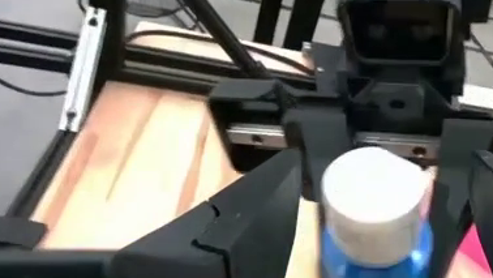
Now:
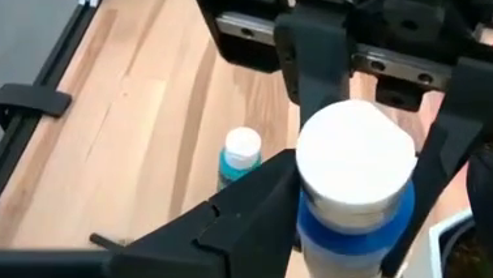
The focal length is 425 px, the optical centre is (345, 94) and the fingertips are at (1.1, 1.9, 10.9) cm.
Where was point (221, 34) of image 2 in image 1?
[231, 144]
